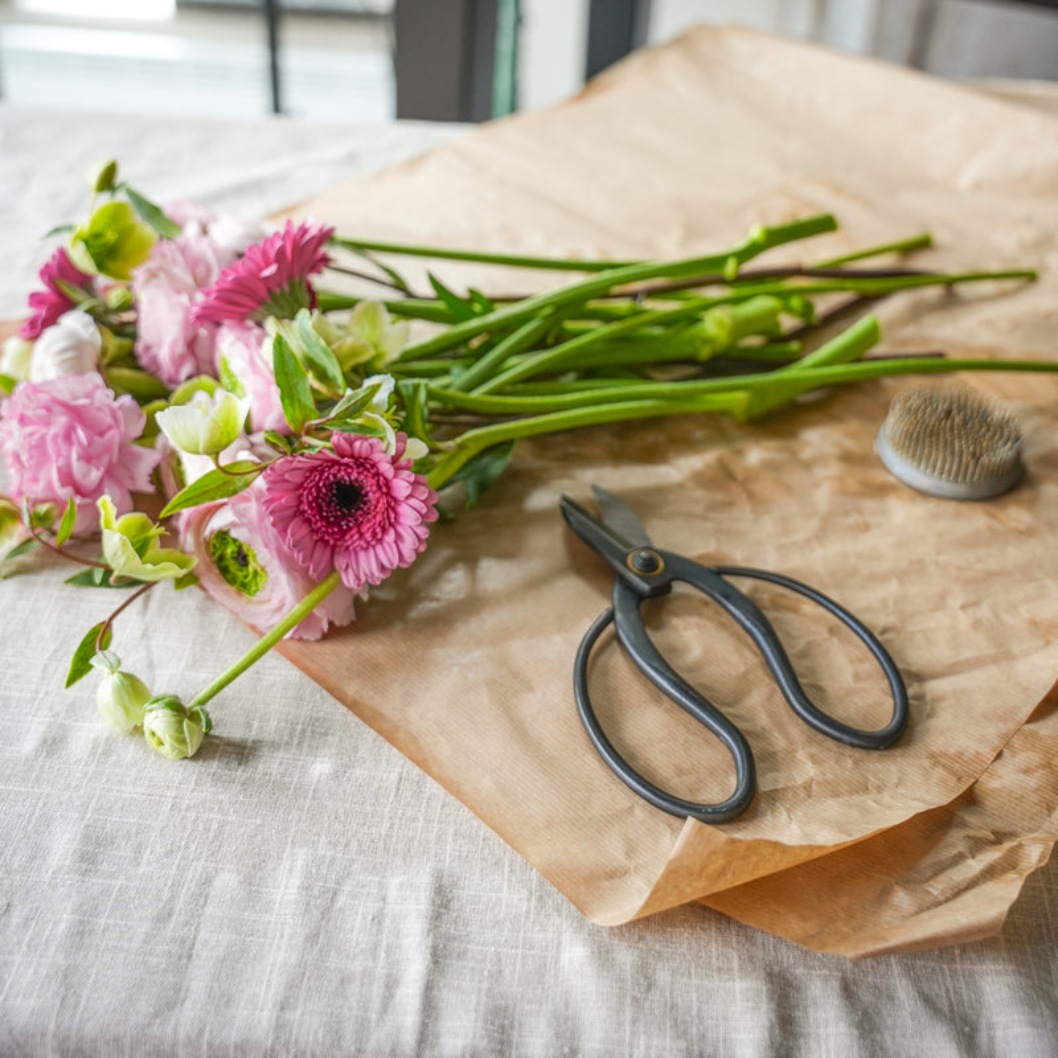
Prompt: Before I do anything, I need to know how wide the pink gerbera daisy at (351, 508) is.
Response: 6.9 cm

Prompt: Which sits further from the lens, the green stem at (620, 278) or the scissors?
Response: The green stem

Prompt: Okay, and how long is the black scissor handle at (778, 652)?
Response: 12.5 cm

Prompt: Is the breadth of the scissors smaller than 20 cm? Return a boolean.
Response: True

